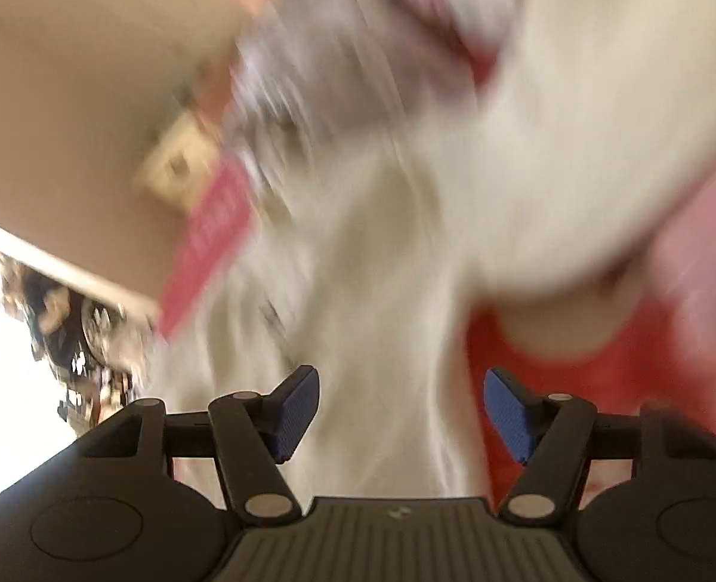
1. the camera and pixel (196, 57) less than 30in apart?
No
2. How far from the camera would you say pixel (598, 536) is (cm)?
Roughly 4.7cm
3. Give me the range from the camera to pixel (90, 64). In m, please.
Roughly 1.329m
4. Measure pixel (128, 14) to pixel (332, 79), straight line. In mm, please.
Roughly 1270mm
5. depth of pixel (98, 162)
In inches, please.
Roughly 59.5in
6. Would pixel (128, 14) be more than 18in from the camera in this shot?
Yes
